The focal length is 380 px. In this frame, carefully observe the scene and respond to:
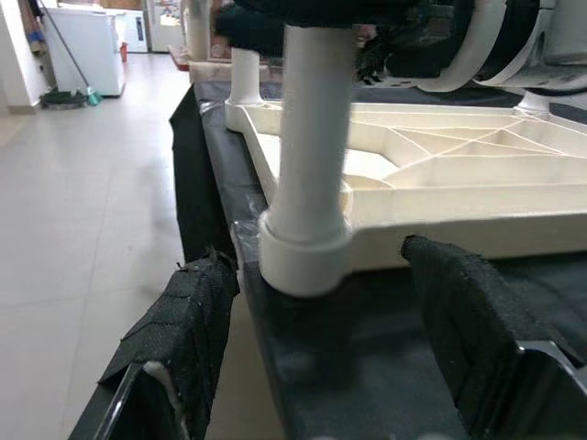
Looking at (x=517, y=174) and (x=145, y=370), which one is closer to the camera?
(x=145, y=370)

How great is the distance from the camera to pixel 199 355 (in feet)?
0.241

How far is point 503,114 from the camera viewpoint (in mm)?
533

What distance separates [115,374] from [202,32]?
1.115 m

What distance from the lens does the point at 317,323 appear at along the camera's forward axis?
191 mm

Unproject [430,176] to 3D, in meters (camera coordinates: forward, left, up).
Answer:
(0.302, -0.111, 0.034)

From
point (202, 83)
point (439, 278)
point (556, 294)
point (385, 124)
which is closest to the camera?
point (439, 278)

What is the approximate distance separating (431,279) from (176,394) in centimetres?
6.1

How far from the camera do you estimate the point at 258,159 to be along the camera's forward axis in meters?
0.351

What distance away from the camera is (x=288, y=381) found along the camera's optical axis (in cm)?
16.2

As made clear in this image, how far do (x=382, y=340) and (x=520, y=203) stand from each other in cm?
14.6

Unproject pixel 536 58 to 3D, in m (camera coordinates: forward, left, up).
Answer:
(0.180, -0.118, 0.078)

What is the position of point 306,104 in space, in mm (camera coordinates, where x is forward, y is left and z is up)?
(165, -5, 51)

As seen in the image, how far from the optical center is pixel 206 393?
0.078m

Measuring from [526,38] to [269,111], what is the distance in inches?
12.36

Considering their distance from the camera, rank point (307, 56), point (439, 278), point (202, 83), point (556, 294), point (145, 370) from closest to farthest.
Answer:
point (145, 370) → point (439, 278) → point (307, 56) → point (556, 294) → point (202, 83)

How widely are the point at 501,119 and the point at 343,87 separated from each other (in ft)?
1.488

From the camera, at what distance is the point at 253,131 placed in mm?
382

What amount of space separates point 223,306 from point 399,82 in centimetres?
15.4

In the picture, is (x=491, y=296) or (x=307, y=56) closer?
(x=491, y=296)

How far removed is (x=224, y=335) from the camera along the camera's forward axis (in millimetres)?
91

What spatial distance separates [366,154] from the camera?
0.418 meters

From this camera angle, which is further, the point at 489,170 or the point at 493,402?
the point at 489,170
